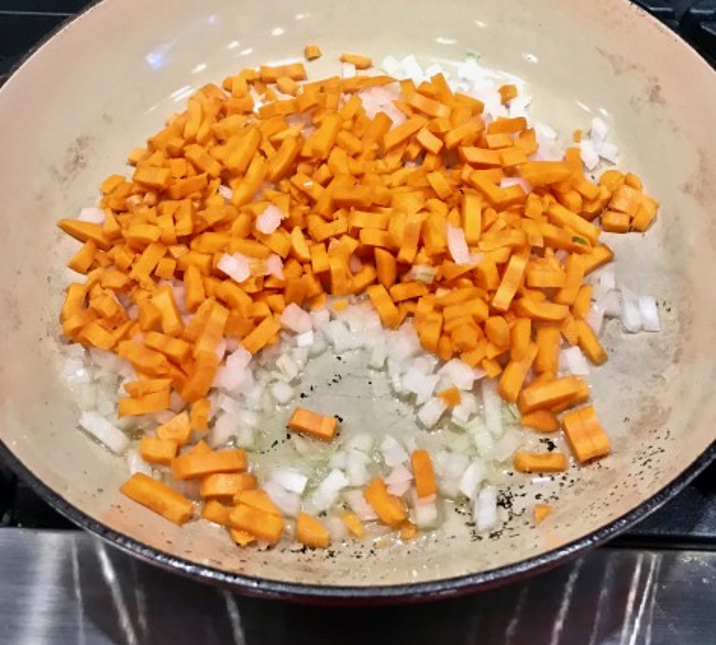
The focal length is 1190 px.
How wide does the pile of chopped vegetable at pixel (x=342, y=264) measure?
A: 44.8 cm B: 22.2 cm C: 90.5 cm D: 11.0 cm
B
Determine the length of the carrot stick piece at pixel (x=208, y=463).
2.5 cm
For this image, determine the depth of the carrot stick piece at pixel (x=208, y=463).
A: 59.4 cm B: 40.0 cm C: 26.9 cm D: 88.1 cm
B
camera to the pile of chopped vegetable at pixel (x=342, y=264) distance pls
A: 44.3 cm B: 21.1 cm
A
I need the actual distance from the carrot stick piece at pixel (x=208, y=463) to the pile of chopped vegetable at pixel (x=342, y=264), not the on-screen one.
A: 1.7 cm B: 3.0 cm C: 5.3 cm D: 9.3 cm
D
